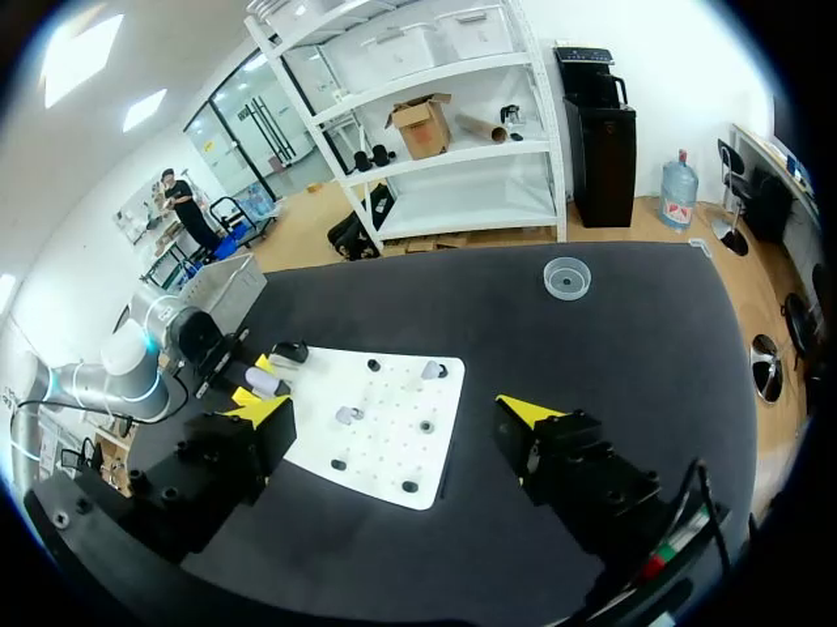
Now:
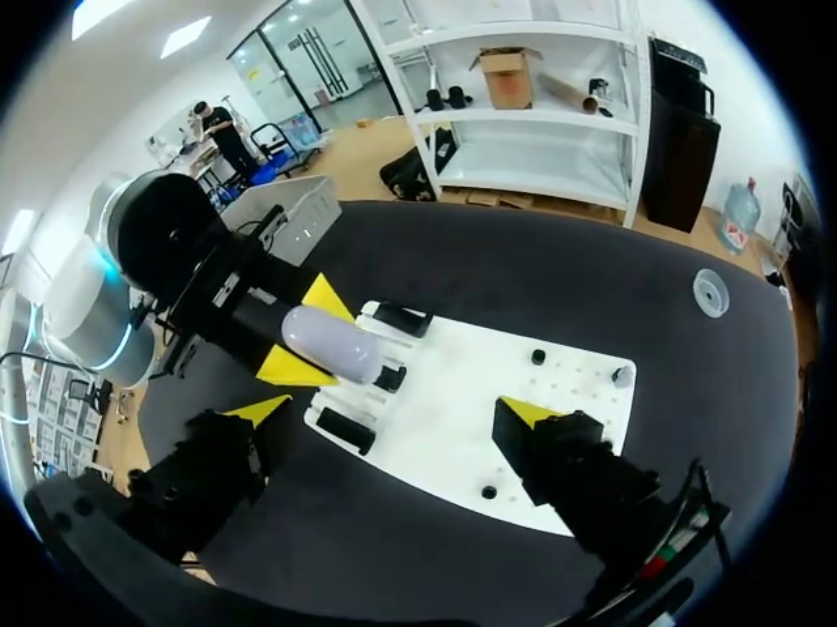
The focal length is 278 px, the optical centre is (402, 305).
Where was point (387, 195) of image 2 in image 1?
[334, 257]
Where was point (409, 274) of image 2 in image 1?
[303, 324]
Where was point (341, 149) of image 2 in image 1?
[295, 215]
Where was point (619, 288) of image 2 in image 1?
[455, 302]
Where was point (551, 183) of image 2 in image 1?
[480, 217]
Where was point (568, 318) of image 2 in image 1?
[405, 336]
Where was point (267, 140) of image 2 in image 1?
[226, 212]
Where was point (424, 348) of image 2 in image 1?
[304, 373]
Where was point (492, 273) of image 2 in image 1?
[354, 313]
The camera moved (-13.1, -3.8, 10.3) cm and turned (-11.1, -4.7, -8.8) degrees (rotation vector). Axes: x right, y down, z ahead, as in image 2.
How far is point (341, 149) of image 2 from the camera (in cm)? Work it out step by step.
In image 1: (295, 215)
Lens distortion: too large to triangulate
Estimated depth ≈ 274.6 cm
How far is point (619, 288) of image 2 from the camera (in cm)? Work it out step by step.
In image 1: (455, 302)
Lens distortion: too large to triangulate
Estimated depth ≈ 22.8 cm
